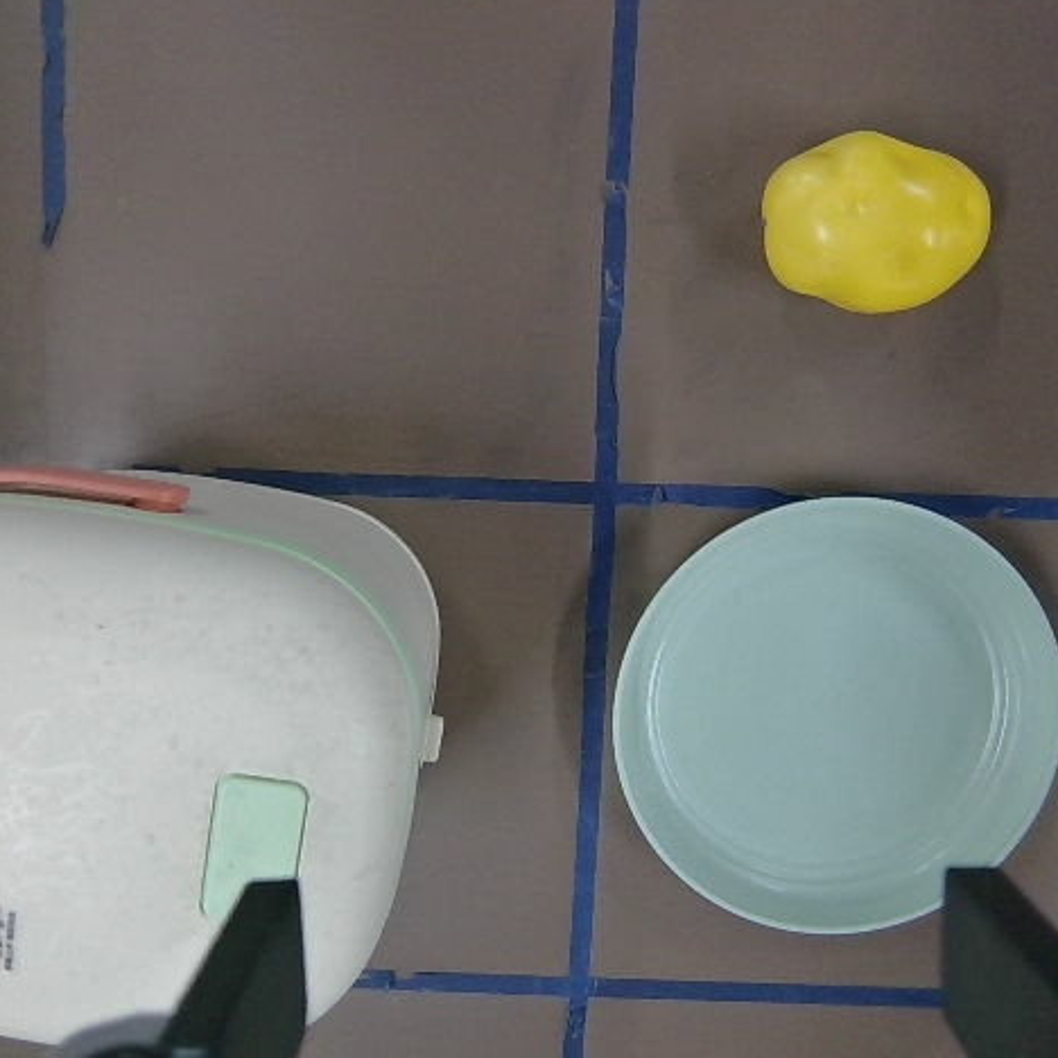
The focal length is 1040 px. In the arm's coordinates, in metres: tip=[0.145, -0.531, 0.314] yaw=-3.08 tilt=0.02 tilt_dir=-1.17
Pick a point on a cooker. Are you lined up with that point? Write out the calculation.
Cooker: at (105, 767)
Spot straight below the gripper: (571, 588)
Offset right in the image ≈ -0.137 m
Offset up in the image ≈ -0.021 m
Image right, in the arm's axes = (cos(yaw), sin(yaw)) = (cos(-3.08), sin(-3.08)) = (-0.998, -0.062)
Image up, in the arm's axes = (-sin(yaw), cos(yaw)) = (0.062, -0.998)
Move = offset right × image right + offset up × image up = -0.137 × (-0.998, -0.062) + (-0.021) × (0.062, -0.998) = (0.135, 0.029) m
New position = tip + move = (0.145, -0.531) + (0.135, 0.029) = (0.280, -0.502) m
Length of the move = √(0.135² + 0.029²) = 0.138 m
Lined up (within 0.02 m)? 0.138 ≥ 0.02, so no
